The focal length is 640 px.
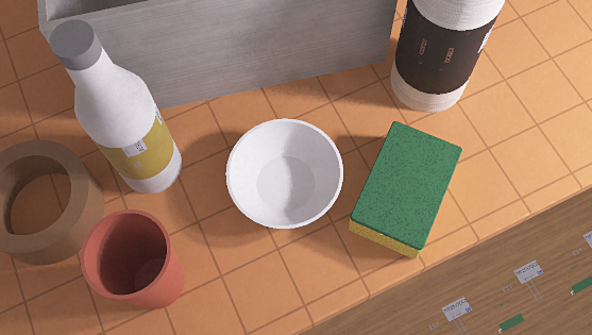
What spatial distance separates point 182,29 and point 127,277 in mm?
224

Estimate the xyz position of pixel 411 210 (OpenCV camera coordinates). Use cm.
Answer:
(10.3, 3.7, 56.8)

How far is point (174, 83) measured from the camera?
2.009ft

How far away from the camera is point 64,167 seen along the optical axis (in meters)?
0.58

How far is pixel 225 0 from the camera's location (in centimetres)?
51.2

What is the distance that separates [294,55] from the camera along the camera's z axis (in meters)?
0.62

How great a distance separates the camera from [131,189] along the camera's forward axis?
62.3cm

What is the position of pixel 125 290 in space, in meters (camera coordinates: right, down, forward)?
(-0.147, 0.106, 0.553)

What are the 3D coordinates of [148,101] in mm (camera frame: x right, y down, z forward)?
(-117, -52, 501)

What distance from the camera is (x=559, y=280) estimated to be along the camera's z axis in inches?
57.55

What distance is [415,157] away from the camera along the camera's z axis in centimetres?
58.5

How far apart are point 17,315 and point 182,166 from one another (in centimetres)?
20.1

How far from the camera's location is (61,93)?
0.66m

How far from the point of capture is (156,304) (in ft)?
1.79

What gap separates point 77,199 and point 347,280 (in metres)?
0.25

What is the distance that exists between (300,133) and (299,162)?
29 millimetres
